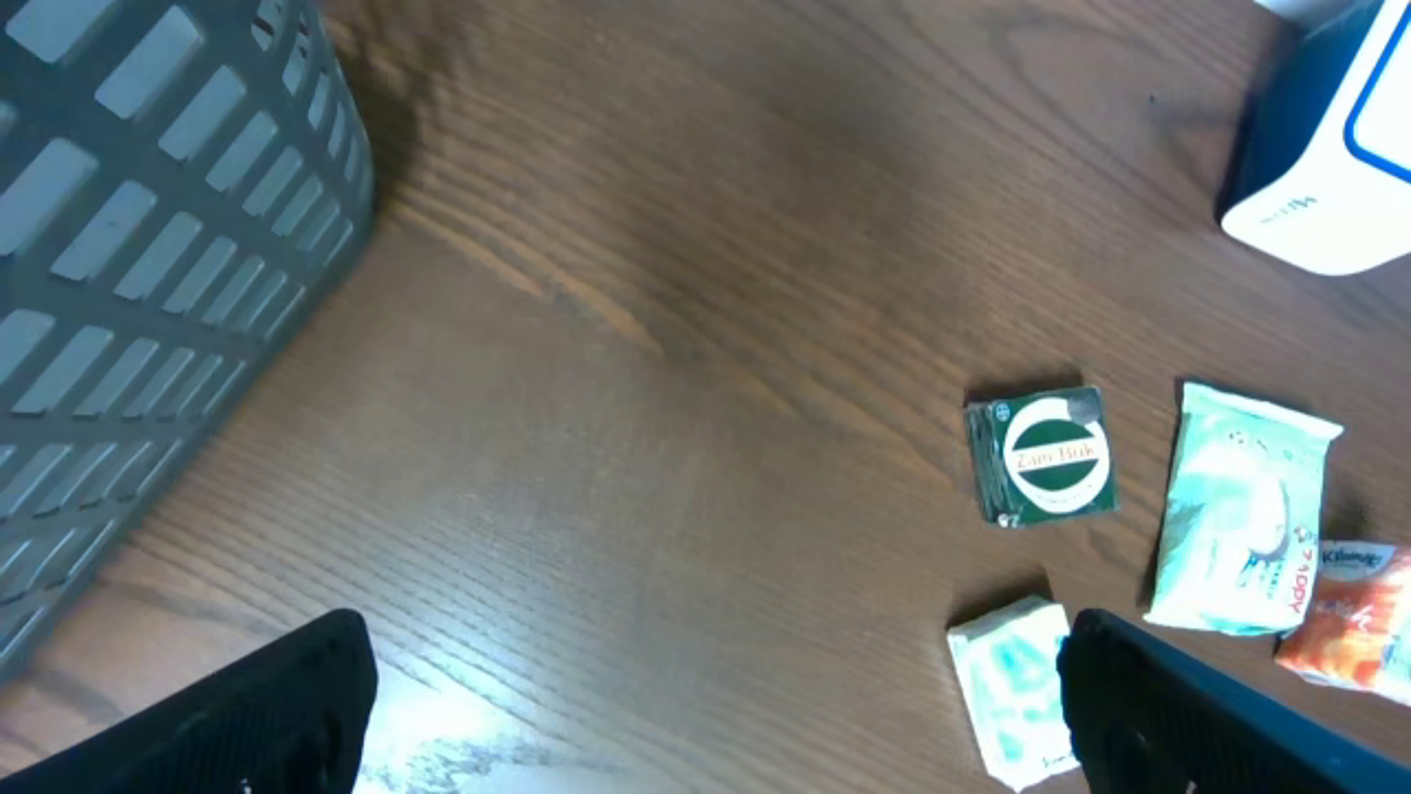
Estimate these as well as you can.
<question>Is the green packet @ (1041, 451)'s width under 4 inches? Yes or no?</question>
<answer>Yes.</answer>
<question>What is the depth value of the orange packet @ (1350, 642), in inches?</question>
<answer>Roughly 14 inches from the viewpoint.</answer>
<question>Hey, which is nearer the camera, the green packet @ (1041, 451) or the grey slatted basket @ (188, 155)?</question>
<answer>The grey slatted basket sits closer.</answer>
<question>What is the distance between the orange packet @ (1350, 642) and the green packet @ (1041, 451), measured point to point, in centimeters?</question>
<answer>I'd say 18 centimeters.</answer>
